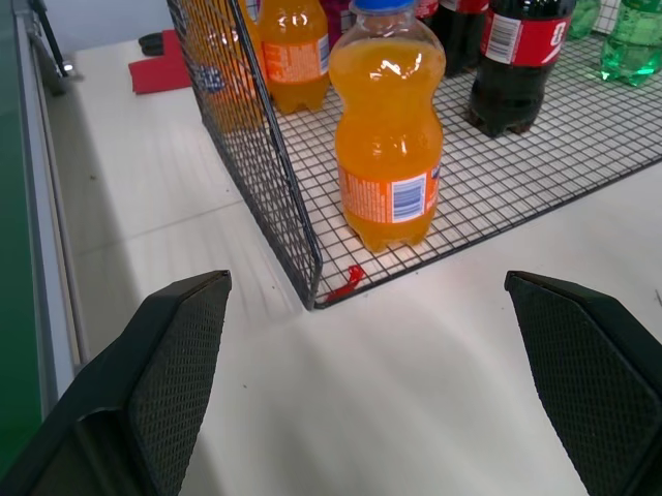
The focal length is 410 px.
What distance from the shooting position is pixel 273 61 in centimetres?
37.1

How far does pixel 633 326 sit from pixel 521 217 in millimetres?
247

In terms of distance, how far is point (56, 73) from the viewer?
43.9 centimetres

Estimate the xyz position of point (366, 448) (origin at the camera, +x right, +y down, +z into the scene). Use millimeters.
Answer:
(17, 96, 195)

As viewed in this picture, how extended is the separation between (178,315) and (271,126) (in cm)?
12.5

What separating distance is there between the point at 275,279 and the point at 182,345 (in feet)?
0.639

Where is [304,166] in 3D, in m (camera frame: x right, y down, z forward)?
(-0.023, -0.071, 0.354)

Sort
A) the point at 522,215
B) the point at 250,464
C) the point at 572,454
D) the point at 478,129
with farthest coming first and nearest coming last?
the point at 478,129
the point at 522,215
the point at 250,464
the point at 572,454

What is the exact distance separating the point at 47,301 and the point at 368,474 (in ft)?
0.526

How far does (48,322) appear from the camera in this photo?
6.38 inches

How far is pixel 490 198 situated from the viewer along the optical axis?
31.3 cm

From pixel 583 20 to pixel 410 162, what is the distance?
0.408 m

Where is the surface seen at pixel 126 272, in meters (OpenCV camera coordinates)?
(-0.140, 0.016, 0.280)

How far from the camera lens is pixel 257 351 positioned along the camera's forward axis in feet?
0.762

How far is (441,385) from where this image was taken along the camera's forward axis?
214 mm

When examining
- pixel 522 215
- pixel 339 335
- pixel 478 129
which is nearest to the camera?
pixel 339 335

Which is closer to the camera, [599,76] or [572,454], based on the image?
[572,454]

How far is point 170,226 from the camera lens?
12.22 inches

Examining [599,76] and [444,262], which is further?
[599,76]

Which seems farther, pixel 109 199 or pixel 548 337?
pixel 109 199

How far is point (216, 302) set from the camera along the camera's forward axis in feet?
0.314

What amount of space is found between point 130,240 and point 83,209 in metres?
0.064

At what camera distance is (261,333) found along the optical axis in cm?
24.0
